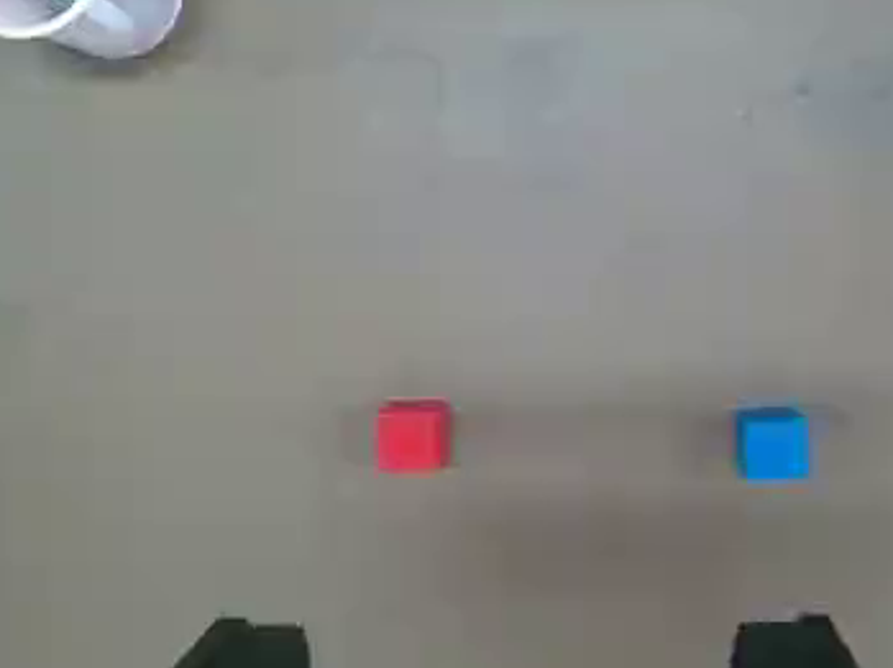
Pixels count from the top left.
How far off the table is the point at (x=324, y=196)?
around 0.0 cm
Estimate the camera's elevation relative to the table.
around 59.2 cm
